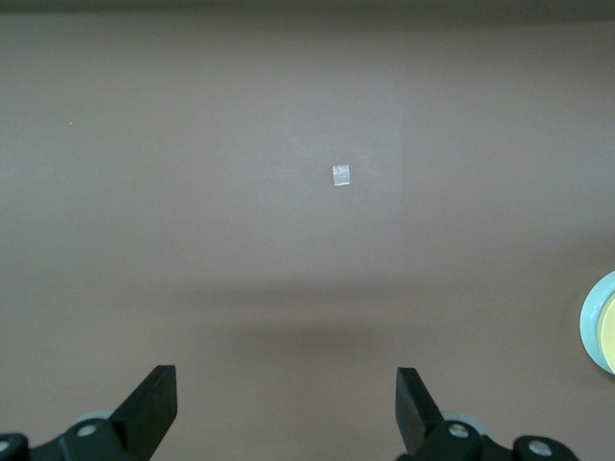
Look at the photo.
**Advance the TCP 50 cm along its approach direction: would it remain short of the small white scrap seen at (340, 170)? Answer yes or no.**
No

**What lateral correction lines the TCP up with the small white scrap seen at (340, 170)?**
Should be 2.2 in right.

